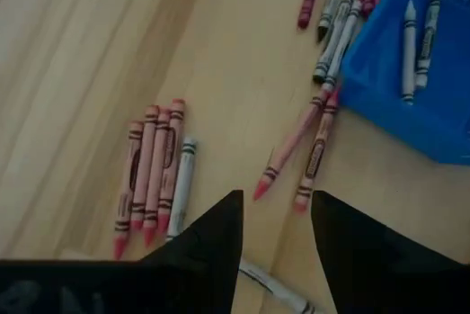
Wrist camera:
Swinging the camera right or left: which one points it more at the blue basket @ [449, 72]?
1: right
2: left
1: right
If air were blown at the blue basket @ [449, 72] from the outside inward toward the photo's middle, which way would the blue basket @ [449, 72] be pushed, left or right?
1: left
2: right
1: left
